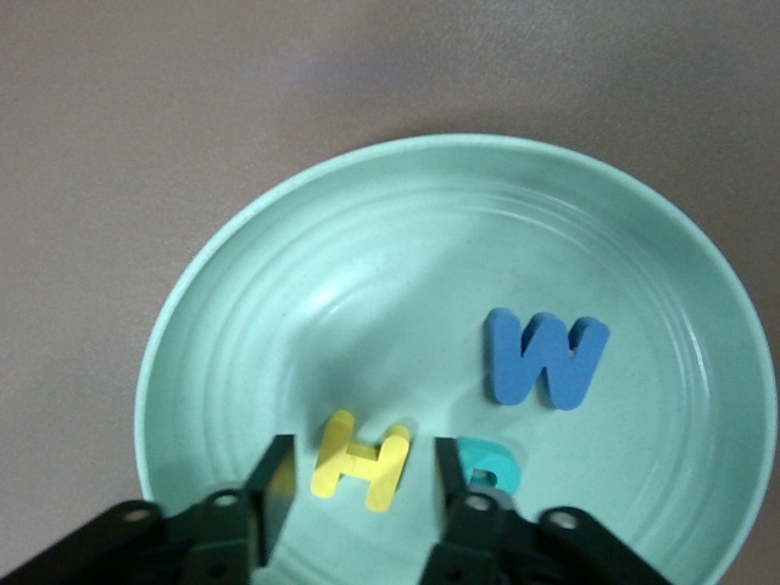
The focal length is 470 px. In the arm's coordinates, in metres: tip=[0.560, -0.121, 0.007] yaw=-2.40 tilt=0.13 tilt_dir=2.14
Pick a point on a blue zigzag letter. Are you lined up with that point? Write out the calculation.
Blue zigzag letter: pixel (518, 358)
Where the gripper would land: (364, 473)
Error right in the picture ≈ 0.052 m
Error up in the picture ≈ 0.042 m
Picture right, in the arm's axes = (cos(yaw), sin(yaw)) = (cos(-2.40), sin(-2.40)) = (-0.737, -0.675)
Picture up, in the arm's axes = (-sin(yaw), cos(yaw)) = (0.675, -0.737)
Move = error right × picture right + error up × picture up = 0.052 × (-0.737, -0.675) + 0.042 × (0.675, -0.737) = (-0.010, -0.066) m
Target = tip + move = (0.560, -0.121) + (-0.010, -0.066) = (0.550, -0.187) m
Distance to move = √((-0.010)² + (-0.066)²) = 0.067 m
Lined up (within 0.02 m)? 0.067 ≥ 0.02, so no
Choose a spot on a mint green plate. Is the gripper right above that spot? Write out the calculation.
Mint green plate: pixel (345, 293)
Where the gripper would land: (364, 473)
Error right in the picture ≈ -0.005 m
Error up in the picture ≈ 0.064 m
Picture right, in the arm's axes = (cos(yaw), sin(yaw)) = (cos(-2.40), sin(-2.40)) = (-0.737, -0.675)
Picture up, in the arm's axes = (-sin(yaw), cos(yaw)) = (0.675, -0.737)
Move = error right × picture right + error up × picture up = -0.005 × (-0.737, -0.675) + 0.064 × (0.675, -0.737) = (0.047, -0.044) m
Target = tip + move = (0.560, -0.121) + (0.047, -0.044) = (0.607, -0.165) m
Distance to move = √(0.047² + (-0.044)²) = 0.064 m
Lined up (within 0.02 m)? 0.064 ≥ 0.02, so no
